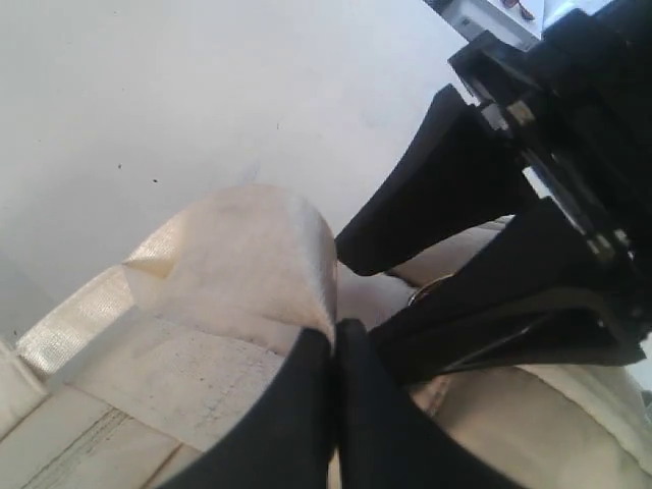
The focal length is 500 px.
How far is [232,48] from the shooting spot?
0.428 m

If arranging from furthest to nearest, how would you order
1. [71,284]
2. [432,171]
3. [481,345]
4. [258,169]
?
[258,169], [71,284], [432,171], [481,345]

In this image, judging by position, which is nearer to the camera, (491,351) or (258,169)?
(491,351)

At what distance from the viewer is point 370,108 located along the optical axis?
465 millimetres

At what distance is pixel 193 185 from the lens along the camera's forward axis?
1.156 ft

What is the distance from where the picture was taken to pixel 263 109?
411mm

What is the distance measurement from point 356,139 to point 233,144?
0.113 m

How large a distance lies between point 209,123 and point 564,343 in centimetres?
30.4

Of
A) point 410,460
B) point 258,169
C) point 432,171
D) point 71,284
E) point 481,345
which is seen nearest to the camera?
point 410,460

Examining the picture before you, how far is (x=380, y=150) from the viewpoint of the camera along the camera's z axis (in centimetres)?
44.6

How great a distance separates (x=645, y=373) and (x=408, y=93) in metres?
0.343

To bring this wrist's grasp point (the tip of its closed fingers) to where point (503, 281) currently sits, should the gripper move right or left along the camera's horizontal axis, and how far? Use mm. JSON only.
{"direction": "right", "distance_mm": 47}

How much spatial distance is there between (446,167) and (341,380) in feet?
0.377

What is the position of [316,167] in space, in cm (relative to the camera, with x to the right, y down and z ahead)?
(-0.7, -4.4, 40.6)

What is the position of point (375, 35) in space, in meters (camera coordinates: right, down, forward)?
(0.052, -0.192, 0.519)

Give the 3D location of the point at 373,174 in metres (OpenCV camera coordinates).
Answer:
(0.042, -0.040, 0.429)

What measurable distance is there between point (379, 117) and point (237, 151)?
150 mm

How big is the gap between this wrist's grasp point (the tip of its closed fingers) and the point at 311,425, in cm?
4.5

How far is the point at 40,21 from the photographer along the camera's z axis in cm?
36.1

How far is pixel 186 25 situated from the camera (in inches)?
16.42

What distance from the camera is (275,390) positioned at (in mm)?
84

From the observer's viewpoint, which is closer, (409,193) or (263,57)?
(409,193)

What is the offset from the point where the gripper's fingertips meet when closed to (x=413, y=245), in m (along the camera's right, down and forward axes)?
(0.034, -0.022, 0.085)

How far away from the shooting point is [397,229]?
0.199 meters

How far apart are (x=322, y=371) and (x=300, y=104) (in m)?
0.363

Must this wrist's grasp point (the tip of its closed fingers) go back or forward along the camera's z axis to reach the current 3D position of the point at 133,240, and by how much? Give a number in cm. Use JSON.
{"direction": "forward", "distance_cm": 19.7}

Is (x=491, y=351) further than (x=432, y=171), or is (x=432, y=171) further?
(x=432, y=171)
